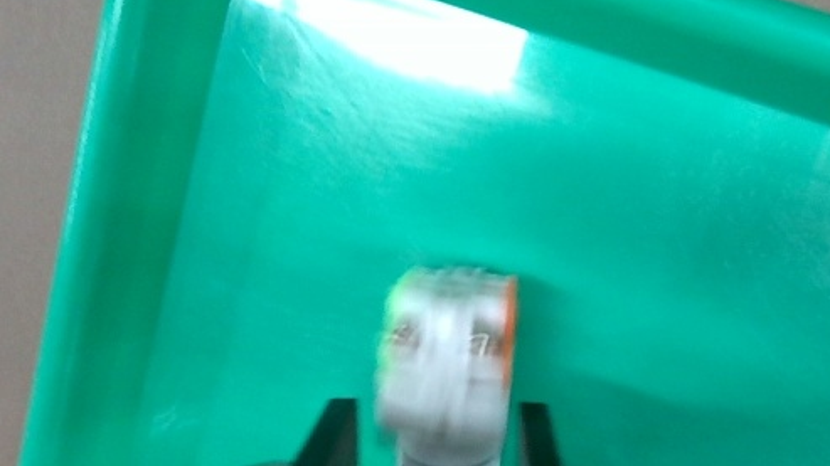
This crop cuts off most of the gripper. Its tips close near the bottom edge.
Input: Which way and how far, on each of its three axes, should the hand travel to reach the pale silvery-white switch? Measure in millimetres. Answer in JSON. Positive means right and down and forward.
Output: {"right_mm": 3, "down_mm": -20, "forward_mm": -6}
